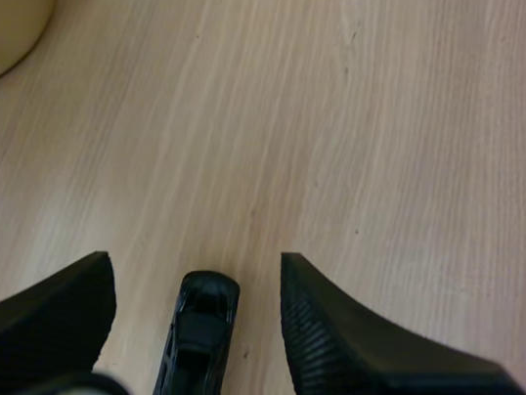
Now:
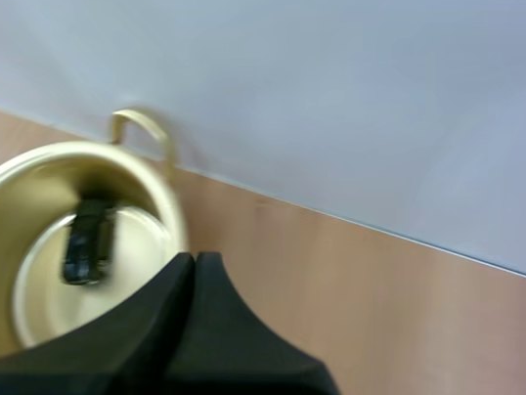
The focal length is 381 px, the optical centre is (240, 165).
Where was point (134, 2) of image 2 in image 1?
out of view
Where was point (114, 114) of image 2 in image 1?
out of view
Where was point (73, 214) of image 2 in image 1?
out of view
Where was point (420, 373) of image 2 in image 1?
[337, 44]
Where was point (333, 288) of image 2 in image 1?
out of view
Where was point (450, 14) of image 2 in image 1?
out of view
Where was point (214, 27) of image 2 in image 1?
out of view
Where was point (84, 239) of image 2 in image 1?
out of view
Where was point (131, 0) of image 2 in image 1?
out of view
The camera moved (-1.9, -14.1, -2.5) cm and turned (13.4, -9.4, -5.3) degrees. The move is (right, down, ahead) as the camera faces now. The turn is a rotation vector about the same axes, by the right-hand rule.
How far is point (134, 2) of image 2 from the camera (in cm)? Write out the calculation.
Match in image 1: out of view, so can't triangulate
Depth by eye: about 15.8 cm
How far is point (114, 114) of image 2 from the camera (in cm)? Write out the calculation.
Match in image 1: out of view, so can't triangulate
Depth by eye: about 24.2 cm
